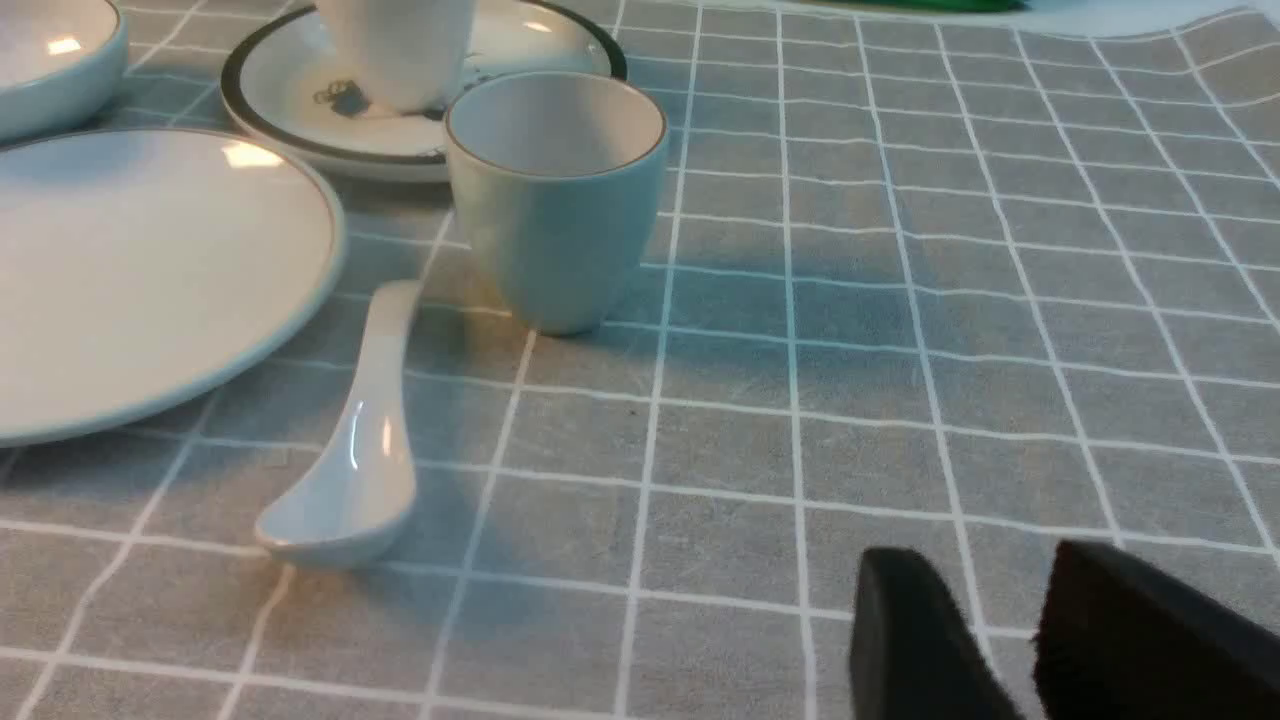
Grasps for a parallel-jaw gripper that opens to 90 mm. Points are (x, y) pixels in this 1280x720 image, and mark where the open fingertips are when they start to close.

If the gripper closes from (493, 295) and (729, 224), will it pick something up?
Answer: No

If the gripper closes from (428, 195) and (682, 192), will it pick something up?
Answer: Yes

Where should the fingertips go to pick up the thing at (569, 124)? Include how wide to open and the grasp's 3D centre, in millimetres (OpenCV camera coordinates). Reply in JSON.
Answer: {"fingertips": [[427, 195], [684, 195]], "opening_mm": 90, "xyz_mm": [-35, -64, 321]}

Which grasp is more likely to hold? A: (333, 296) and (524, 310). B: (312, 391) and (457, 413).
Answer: B

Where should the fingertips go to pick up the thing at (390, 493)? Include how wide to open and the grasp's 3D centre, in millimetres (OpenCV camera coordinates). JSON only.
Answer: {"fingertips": [[318, 407], [449, 420]], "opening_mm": 44, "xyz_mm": [-90, 12, 300]}

